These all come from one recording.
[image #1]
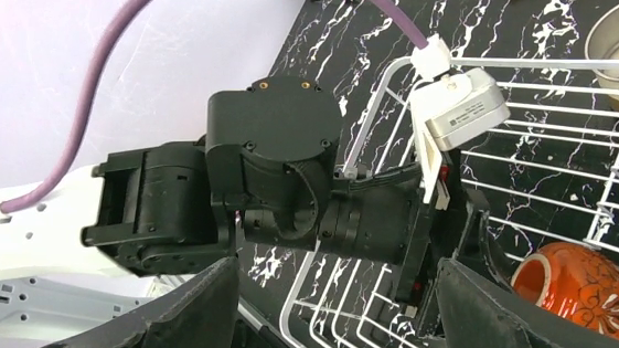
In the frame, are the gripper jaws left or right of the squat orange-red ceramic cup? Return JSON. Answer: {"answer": "left"}
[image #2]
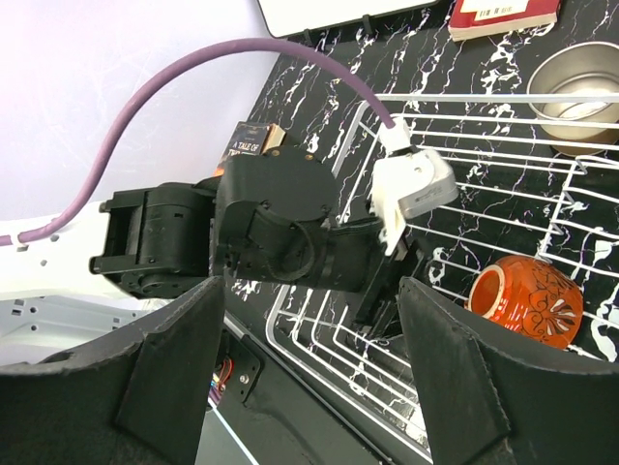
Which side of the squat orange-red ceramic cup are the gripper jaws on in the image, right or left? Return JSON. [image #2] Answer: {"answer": "left"}
